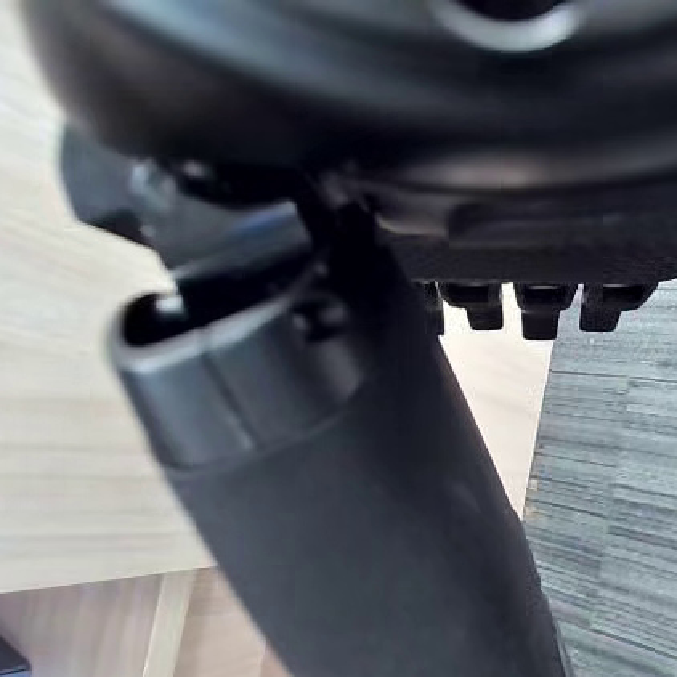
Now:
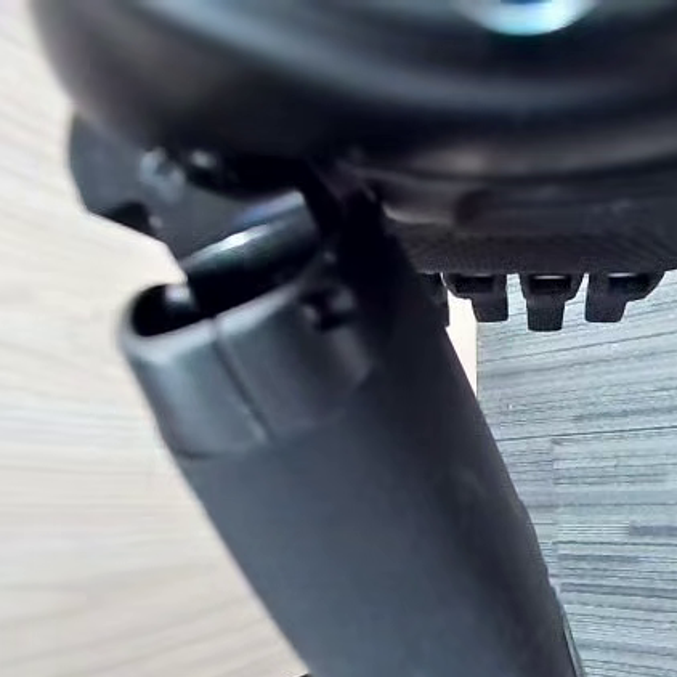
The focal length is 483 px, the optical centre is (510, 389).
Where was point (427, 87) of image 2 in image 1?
moved
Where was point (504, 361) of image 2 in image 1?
hidden
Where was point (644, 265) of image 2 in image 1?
on the gripper
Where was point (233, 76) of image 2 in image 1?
on the gripper
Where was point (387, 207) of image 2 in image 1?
on the gripper
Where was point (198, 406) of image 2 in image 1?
on the gripper
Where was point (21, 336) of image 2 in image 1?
hidden
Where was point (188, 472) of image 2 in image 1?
on the gripper
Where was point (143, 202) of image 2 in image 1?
on the gripper
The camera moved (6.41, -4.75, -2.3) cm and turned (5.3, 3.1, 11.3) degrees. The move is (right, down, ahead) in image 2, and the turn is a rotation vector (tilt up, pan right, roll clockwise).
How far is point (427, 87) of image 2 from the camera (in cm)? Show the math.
Same point in image 1: it moved, so can't triangulate
Depth by eye ≈ 4.2 cm
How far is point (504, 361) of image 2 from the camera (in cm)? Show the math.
Same point in image 1: hidden, so can't triangulate
Depth by eye ≈ 70.4 cm
